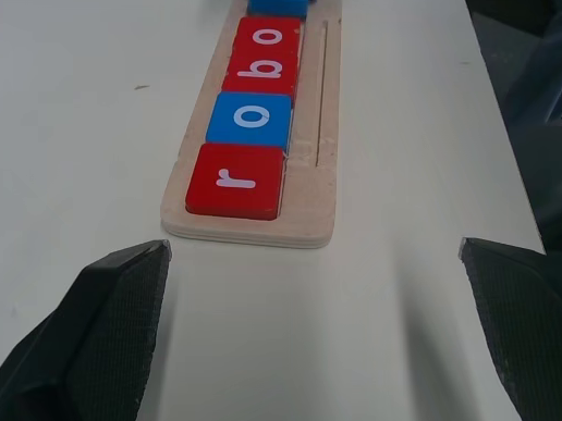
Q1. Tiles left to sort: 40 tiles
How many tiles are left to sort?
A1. 40 tiles

Q2. Looking at this photo, is the surface at (550, 312) or the surface at (32, 289) farther from where the picture was taken?
A2. Probably the surface at (32, 289).

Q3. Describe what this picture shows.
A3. Between two dark gripper fingers, a wooden board with red and blue letter tiles lies on a pale tabletop.

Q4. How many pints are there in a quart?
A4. Two pints

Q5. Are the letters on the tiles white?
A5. Yes, the letters on the tiles are white.

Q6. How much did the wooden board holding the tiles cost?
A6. The photo can't show what the board cost.

